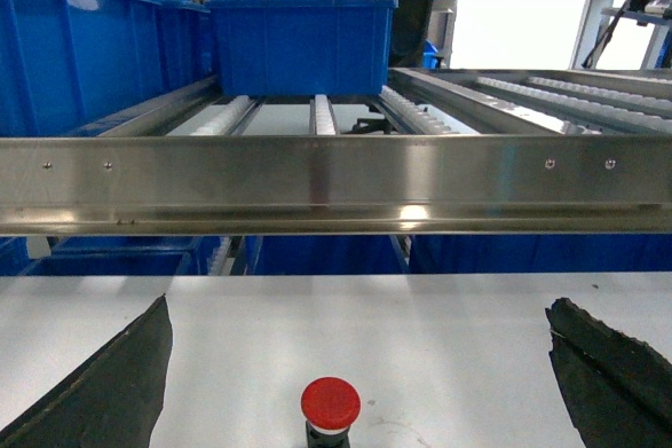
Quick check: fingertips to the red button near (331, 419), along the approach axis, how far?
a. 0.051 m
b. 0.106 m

b

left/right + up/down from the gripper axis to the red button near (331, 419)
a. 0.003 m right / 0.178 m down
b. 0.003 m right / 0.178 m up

a

